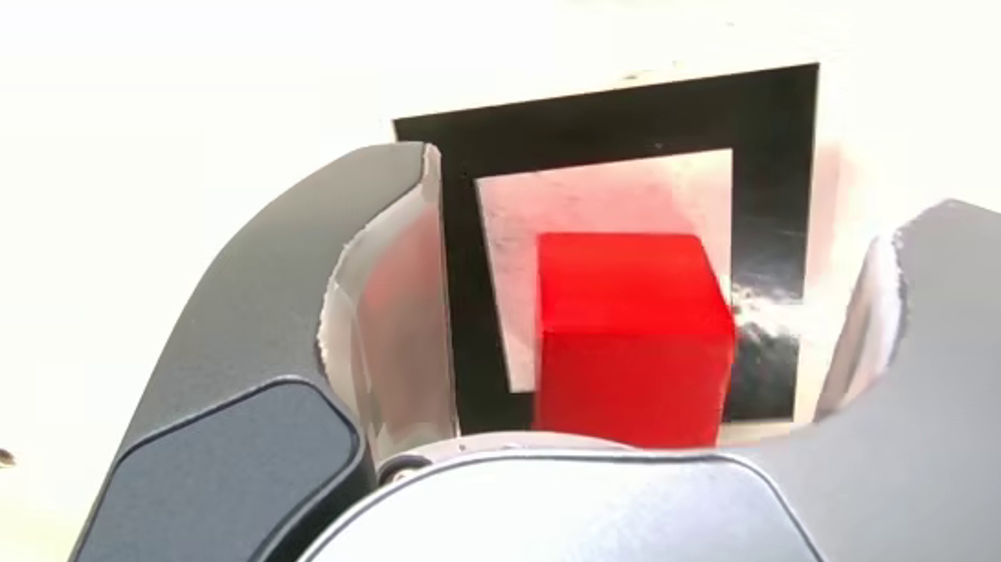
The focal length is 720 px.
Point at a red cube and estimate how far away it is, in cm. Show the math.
Location: (634, 335)
Endpoints: (538, 338), (733, 342)
Span in the image = √((733 − 538)² + (342 − 338)²) = 195 px
Real span ≈ 4.0 cm
Depth = focal length × real span ÷ span in the image = 720 × 4.0 ÷ 195 = 14.8 cm
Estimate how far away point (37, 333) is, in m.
0.221
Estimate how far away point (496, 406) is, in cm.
21.4
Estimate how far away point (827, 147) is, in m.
0.166
